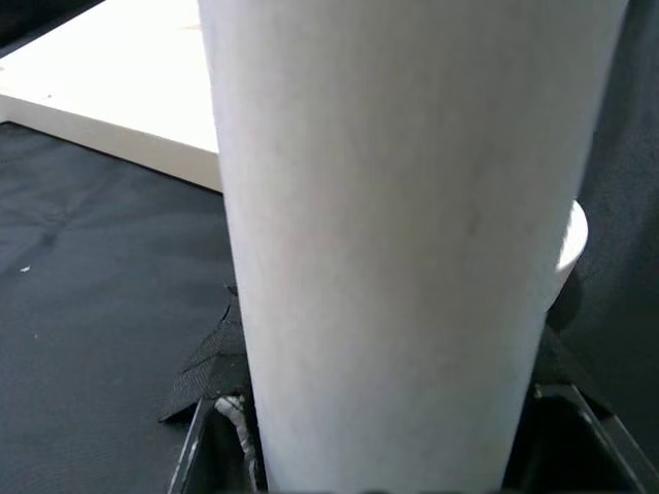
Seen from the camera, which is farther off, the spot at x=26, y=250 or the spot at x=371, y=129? That would be the spot at x=26, y=250.
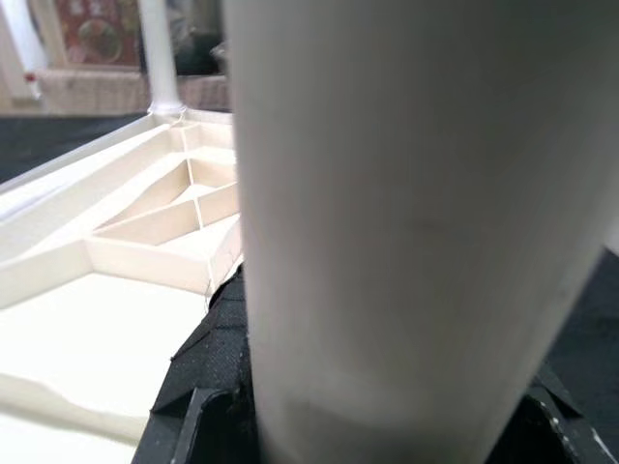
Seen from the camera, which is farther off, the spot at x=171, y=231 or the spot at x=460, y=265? That would be the spot at x=171, y=231.
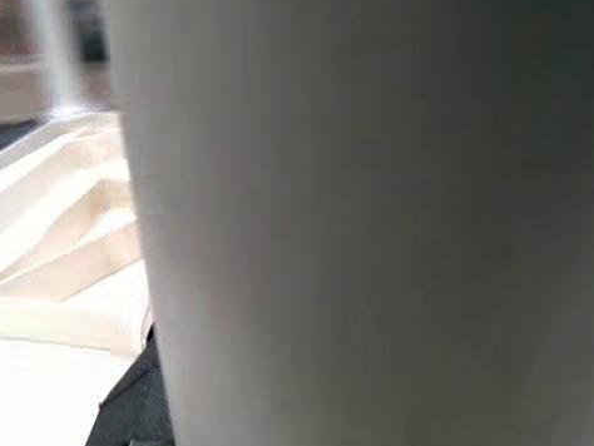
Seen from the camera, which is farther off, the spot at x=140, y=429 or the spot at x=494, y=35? That would be the spot at x=140, y=429.
